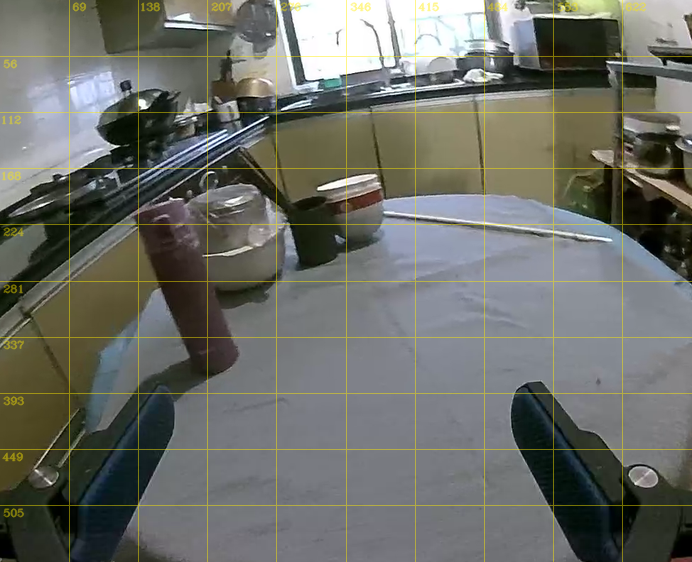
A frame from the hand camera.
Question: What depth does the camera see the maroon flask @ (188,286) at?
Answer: About 48.4 cm.

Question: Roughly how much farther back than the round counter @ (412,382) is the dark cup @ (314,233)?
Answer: The dark cup @ (314,233) is farther by 28.1 cm.

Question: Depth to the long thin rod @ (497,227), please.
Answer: About 76.0 cm from the camera.

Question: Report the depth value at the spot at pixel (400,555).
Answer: I'd estimate 28.7 cm.

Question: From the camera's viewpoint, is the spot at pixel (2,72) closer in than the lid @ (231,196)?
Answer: no

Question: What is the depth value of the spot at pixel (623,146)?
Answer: Approximately 102.3 cm.

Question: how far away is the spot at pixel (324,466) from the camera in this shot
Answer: 38.1 cm or so.

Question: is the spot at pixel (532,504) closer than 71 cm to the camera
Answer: yes

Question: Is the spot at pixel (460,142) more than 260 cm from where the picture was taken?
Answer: no

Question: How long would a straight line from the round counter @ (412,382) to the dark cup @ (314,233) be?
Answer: approx 36.3 cm

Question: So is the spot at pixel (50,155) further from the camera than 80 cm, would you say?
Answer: yes

